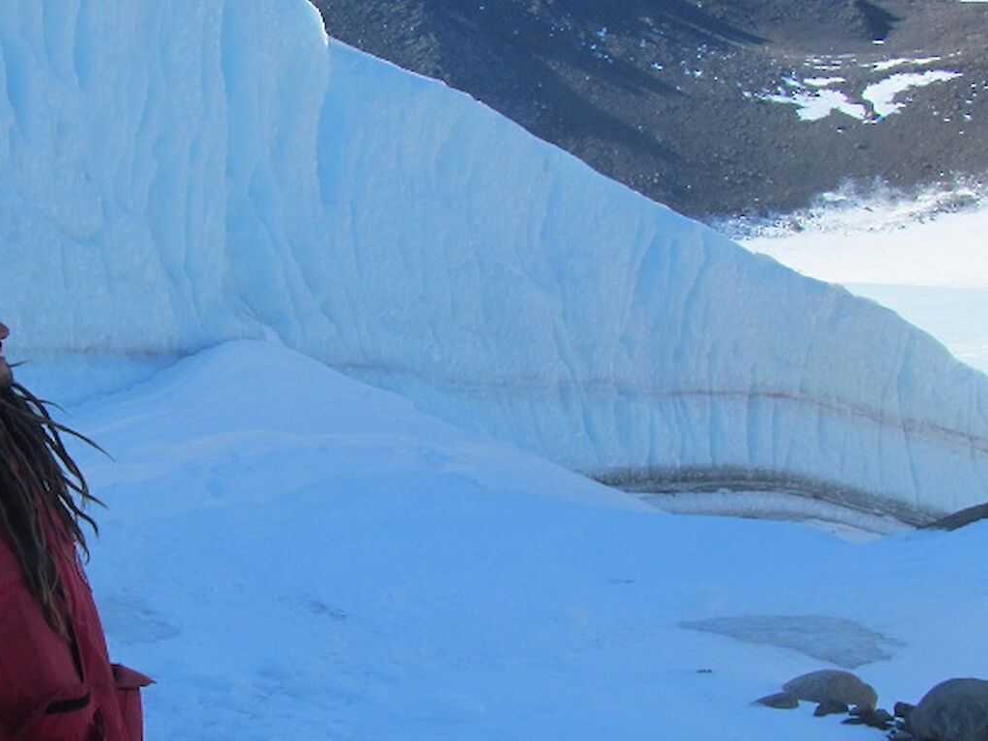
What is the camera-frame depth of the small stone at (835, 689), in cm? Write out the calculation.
Edge pixels: (781, 687), (878, 697)
Actual size parallel to the image plane ≈ 22.1 cm
Apparent size = sqrt((878 - 781)^2 + (697 - 687)^2) = 98 px
Focal length ≈ 1670 px
Distance = focal length * actual size / apparent size = 1670 * 22.1 / 98 = 376.6 cm
